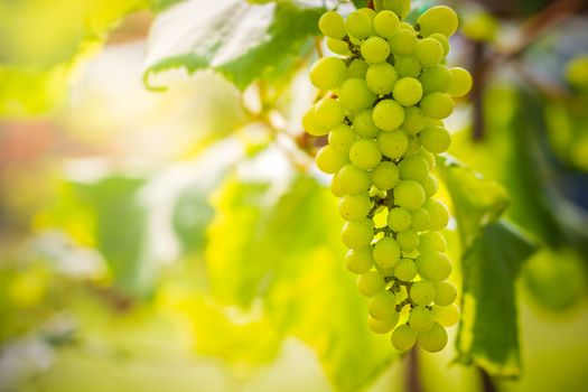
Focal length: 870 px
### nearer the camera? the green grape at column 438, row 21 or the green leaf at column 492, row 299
Should be the green grape.

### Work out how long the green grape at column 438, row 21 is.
Maybe 0.6 inches.

